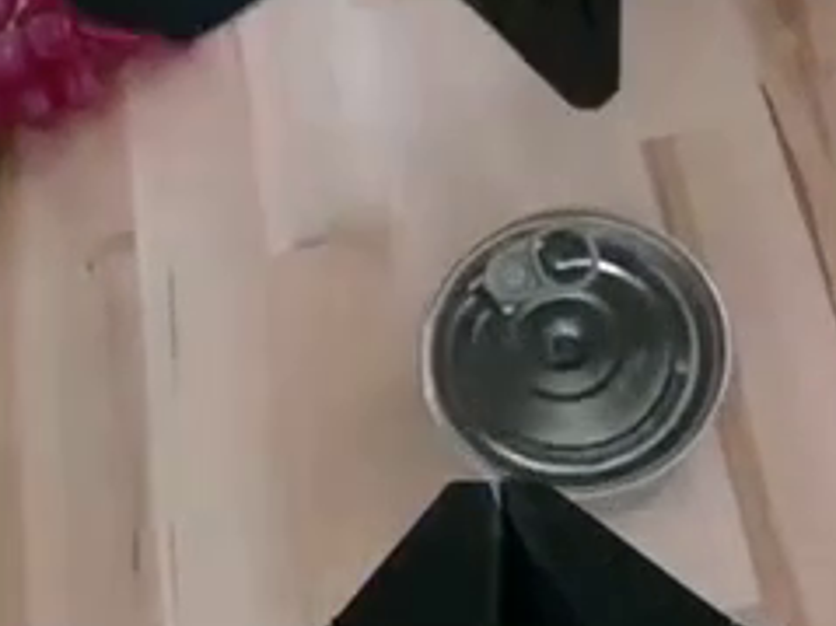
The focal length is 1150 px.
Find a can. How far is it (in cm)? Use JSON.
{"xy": [578, 326], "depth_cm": 32.0}
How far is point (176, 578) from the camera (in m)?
0.358
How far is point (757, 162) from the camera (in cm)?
37.4
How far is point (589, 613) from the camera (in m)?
0.078
